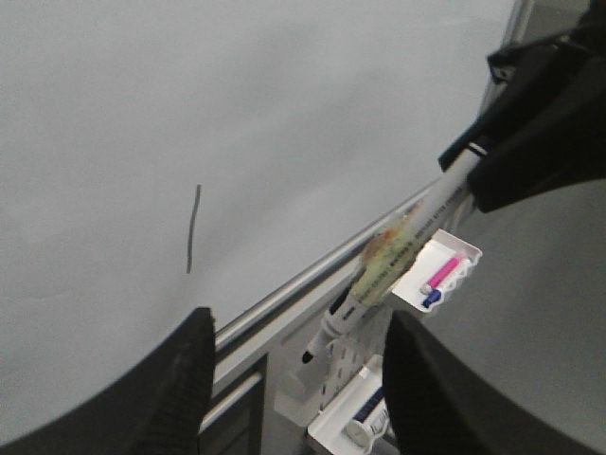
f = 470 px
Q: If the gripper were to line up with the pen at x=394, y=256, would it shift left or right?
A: Right, I think.
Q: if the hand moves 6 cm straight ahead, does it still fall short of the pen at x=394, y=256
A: yes
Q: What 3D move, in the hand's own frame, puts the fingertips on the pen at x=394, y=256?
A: It's 4.3 cm right, 2.3 cm down and 9.3 cm forward.
